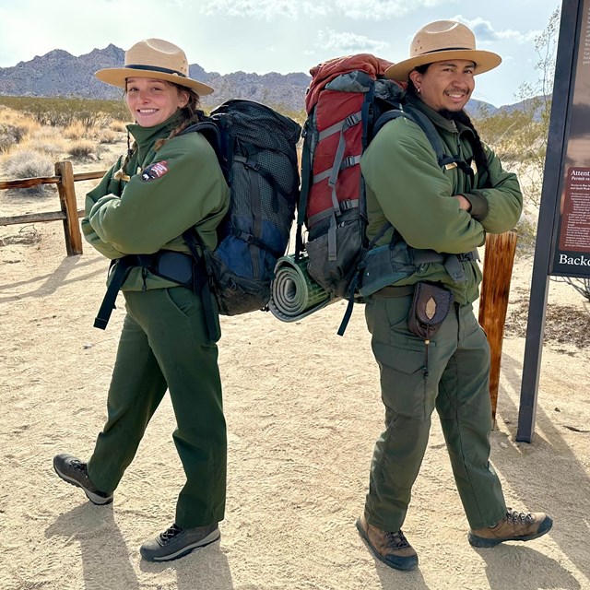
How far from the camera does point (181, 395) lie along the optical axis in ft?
8.78

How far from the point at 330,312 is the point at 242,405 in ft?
7.15

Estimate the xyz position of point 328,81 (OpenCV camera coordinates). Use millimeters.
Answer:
(134, -848, 2506)

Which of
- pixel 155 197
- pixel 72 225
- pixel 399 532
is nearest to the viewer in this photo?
pixel 155 197

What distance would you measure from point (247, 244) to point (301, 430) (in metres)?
1.74

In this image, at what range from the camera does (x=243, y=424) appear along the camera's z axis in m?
4.04

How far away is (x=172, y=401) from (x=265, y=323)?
3.25 meters

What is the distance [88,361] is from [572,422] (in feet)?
11.9

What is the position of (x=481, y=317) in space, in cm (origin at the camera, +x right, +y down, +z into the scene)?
(114, 14, 386)

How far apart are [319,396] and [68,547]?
2.00 m

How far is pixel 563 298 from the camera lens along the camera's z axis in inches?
256

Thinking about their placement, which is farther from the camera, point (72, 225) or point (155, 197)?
point (72, 225)

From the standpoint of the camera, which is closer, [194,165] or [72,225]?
[194,165]

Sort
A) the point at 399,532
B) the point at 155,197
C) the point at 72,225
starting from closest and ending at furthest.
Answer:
the point at 155,197 → the point at 399,532 → the point at 72,225

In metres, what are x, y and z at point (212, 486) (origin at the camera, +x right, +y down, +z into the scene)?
(-0.36, 0.84, 2.77)

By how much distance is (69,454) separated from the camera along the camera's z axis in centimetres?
332

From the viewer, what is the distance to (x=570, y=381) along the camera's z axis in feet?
15.4

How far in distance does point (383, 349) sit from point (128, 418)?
1.29 meters

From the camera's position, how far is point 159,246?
2449 mm

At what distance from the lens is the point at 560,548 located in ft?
9.37

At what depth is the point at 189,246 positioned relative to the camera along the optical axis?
2555 mm

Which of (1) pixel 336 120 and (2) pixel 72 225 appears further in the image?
(2) pixel 72 225

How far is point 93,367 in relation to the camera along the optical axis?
16.4 feet
